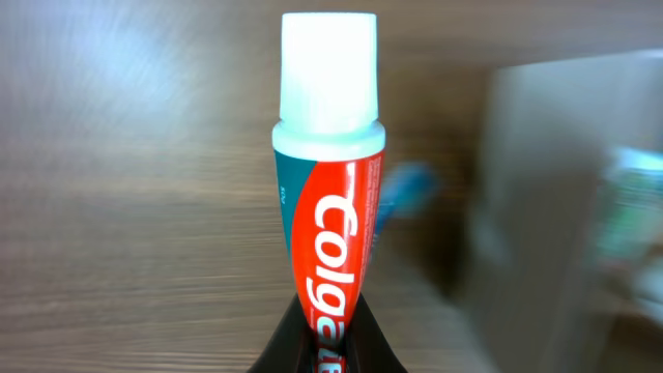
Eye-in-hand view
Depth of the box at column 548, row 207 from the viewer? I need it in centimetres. 26.2 centimetres
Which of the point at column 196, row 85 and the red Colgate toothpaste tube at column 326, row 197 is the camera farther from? the point at column 196, row 85
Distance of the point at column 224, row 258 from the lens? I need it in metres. 0.243 metres
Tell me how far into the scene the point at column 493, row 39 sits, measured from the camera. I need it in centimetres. 22.7 centimetres
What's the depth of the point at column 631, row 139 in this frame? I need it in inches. 10.0 inches
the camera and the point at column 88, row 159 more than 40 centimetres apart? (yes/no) no
